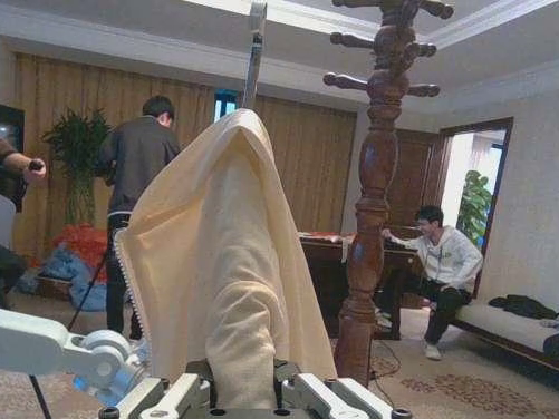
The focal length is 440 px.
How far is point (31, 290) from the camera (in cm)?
396.9
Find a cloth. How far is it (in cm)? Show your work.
Pixel: (452, 262)
Edges: (424, 270), (462, 234)
Apparent size = √((462 - 424)² + (270 - 234)²) = 52 px
Actual size ≈ 41.7 cm
Depth = focal length × actual size / apparent size = 440 × 41.7 / 52 = 352.8 cm
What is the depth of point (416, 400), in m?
2.61
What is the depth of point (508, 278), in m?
3.99
